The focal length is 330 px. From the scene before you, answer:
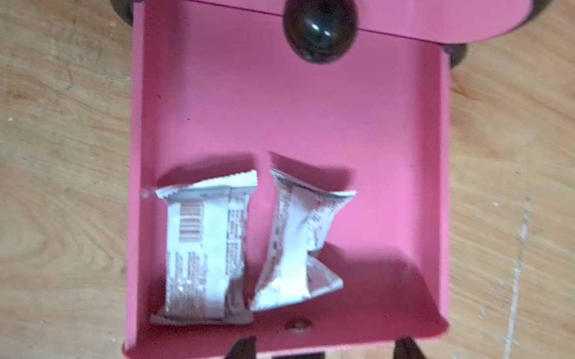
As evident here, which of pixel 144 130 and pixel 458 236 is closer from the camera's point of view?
pixel 144 130

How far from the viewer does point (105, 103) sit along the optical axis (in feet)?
0.70

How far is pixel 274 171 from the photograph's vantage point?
0.662 ft

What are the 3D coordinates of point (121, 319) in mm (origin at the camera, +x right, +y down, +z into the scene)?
(-96, 76, 209)

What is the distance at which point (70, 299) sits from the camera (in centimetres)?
20.6

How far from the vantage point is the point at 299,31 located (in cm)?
12.6

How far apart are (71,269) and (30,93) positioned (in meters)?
0.10

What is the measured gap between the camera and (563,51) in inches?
10.06

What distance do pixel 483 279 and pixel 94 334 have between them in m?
0.26

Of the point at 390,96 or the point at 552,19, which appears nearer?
the point at 390,96

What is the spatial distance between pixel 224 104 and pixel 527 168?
233 mm

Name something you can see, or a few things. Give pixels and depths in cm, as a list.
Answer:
- open bottom drawer (443, 184): 19.4 cm

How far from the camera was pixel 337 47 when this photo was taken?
128 mm

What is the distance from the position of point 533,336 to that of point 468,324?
5.7 cm

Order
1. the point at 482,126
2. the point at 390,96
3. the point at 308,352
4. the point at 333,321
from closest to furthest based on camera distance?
1. the point at 308,352
2. the point at 333,321
3. the point at 390,96
4. the point at 482,126

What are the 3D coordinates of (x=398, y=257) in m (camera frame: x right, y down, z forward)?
(0.075, 0.049, 0.220)

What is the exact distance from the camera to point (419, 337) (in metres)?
0.18

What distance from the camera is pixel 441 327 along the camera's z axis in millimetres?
189
